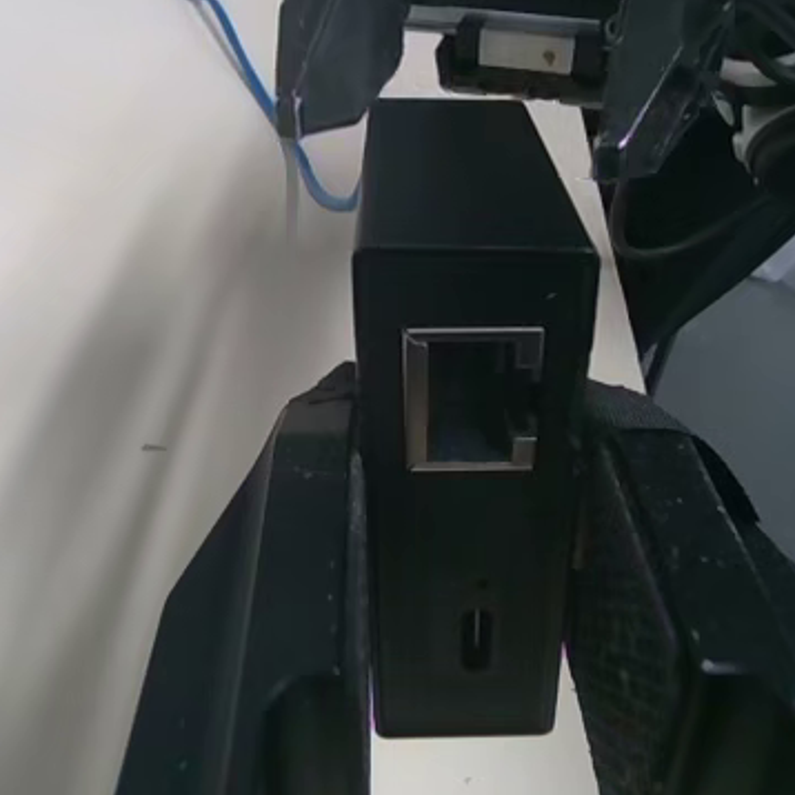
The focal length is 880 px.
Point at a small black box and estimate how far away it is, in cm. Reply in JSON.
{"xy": [469, 429], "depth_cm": 7.9}
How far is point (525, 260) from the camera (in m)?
0.075
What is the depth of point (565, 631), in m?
0.087
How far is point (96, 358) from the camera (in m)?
0.244
